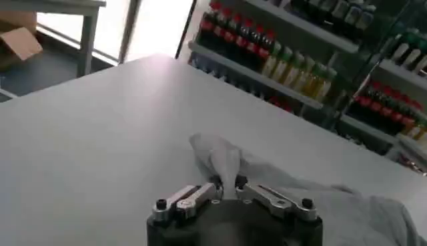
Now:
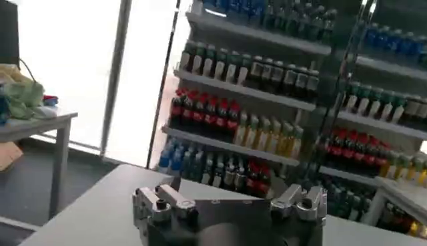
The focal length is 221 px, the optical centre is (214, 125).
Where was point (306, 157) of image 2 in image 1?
[331, 102]
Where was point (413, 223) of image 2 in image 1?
hidden
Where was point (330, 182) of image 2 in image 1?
[346, 132]
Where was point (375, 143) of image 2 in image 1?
[408, 101]
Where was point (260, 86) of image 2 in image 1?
[304, 14]
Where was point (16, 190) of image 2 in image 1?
[38, 83]
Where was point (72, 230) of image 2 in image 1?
[120, 85]
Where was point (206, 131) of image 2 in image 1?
[234, 54]
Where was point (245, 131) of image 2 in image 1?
[275, 62]
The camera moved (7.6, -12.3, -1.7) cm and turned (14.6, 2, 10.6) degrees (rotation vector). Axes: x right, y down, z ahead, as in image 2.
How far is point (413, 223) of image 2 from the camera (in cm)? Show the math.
Same point in image 1: hidden, so can't triangulate
Depth by eye ≈ 142.4 cm
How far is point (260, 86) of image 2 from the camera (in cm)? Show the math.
Same point in image 1: (304, 14)
Lens distortion: small
Corrected for the turn = (304, 14) rotated by (-14.6, -2, -10.6) degrees = (273, 66)
Parallax in y = 66 - 86 = -20 px
Pixels from centre = 66 - 125 = -59 px
Depth = (focal length × move down - pixels from centre × move ahead) / parallax = (221 × (-12.3) - (-59) × (-1.7)) / (-20) = (-2718.3 - 100.3) / (-20) = -2818.6 / (-20) = 140.9 cm
